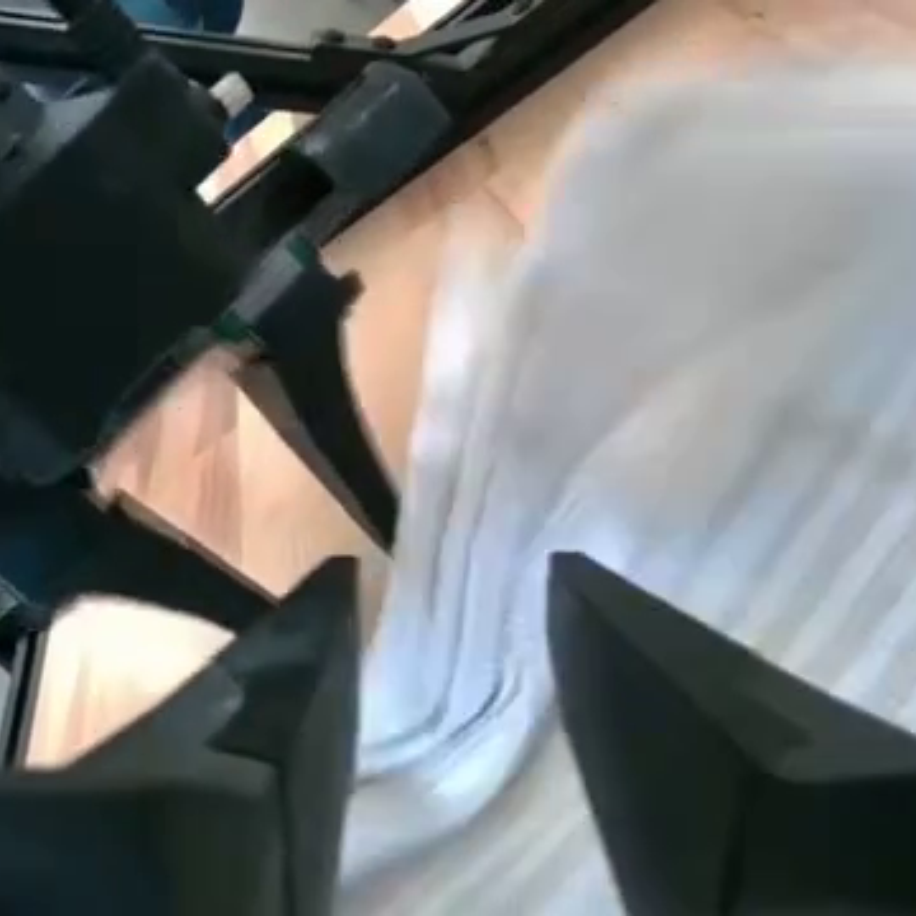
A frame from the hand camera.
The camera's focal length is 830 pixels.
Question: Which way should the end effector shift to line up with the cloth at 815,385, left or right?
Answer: right

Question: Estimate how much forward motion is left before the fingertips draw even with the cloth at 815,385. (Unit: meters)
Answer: 0.075 m

